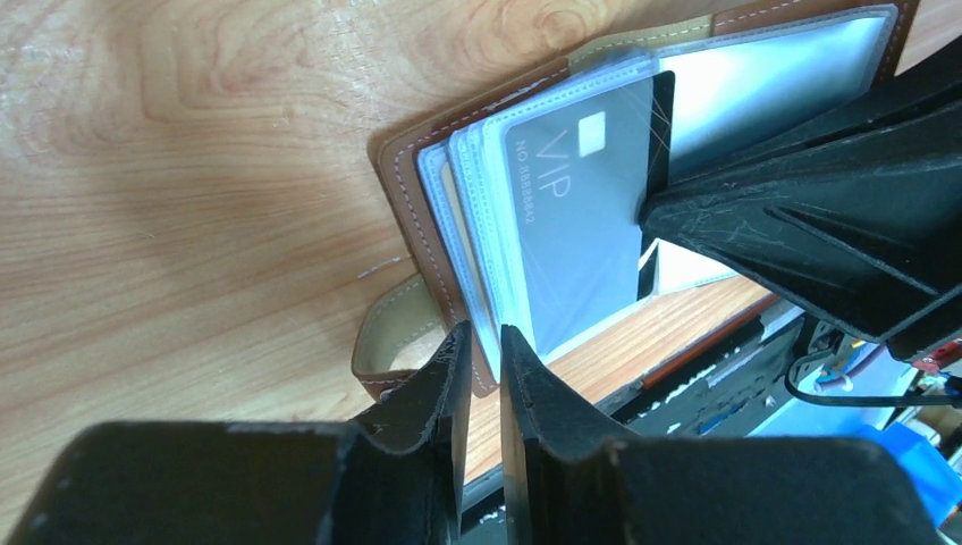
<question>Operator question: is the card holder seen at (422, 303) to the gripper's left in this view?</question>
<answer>yes</answer>
